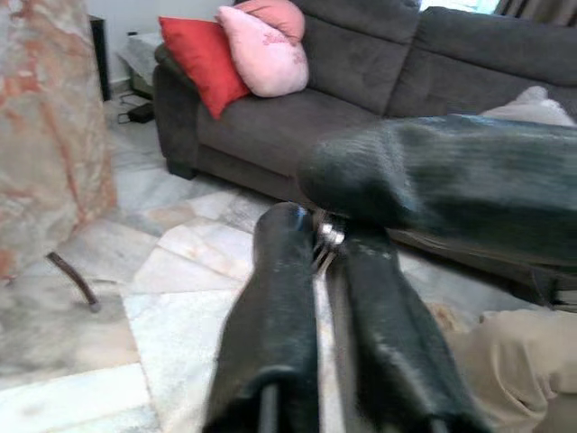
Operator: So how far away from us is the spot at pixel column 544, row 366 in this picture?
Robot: 46.8 cm
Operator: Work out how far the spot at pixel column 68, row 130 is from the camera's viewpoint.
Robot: 83.1 cm
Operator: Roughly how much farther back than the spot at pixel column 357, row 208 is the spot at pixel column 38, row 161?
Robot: 69.5 cm
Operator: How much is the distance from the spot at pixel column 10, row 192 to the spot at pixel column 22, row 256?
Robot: 15.0 cm
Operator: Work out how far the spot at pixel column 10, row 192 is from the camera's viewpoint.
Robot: 73.1 cm
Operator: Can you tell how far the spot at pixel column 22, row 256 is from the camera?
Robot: 79.1 cm
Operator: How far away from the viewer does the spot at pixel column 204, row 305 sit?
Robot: 110.3 cm
